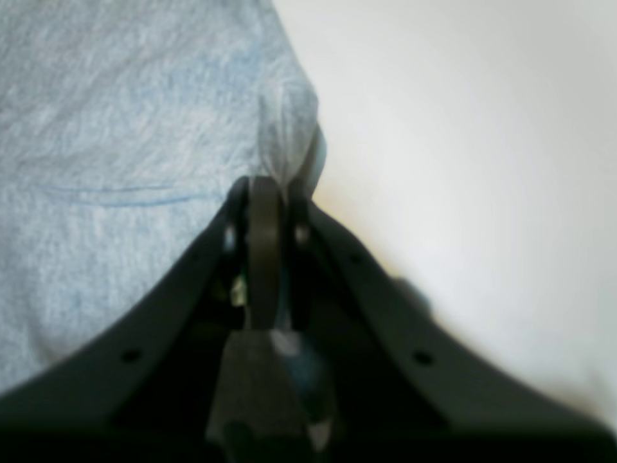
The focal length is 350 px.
| pixel x=545, y=206 distance from viewpoint | 106 millimeters |
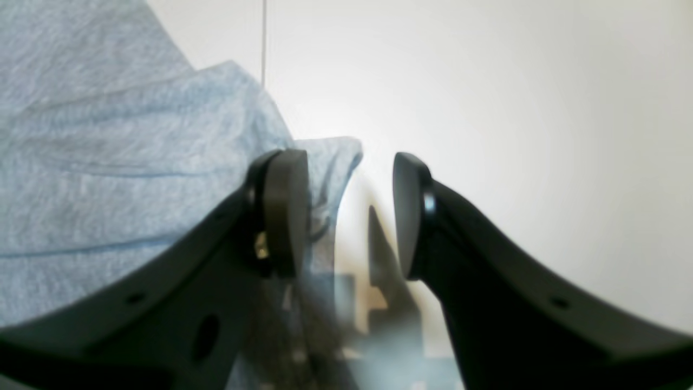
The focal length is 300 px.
| pixel x=595, y=39 distance from viewpoint | 201 millimeters |
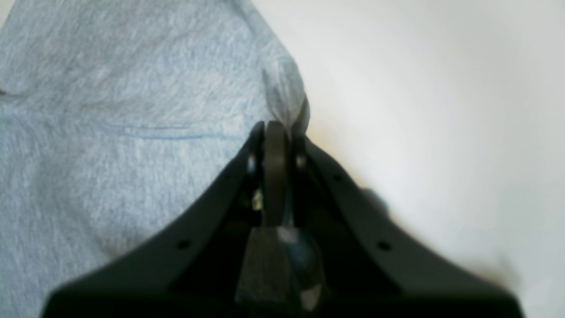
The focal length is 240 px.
| pixel x=492, y=250 distance from viewpoint | 93 millimeters |
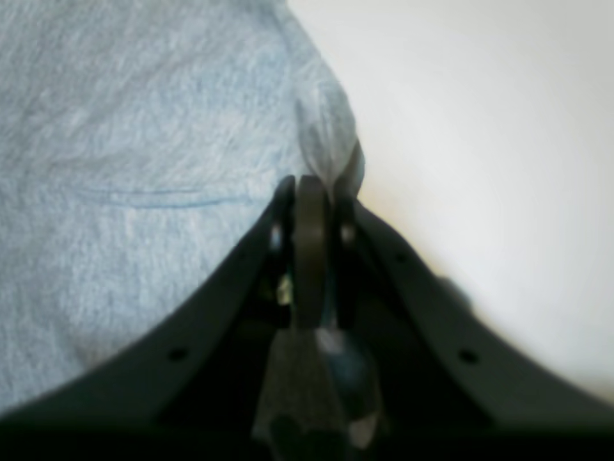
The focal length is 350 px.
| pixel x=393, y=81 distance from viewpoint | 114 millimeters |
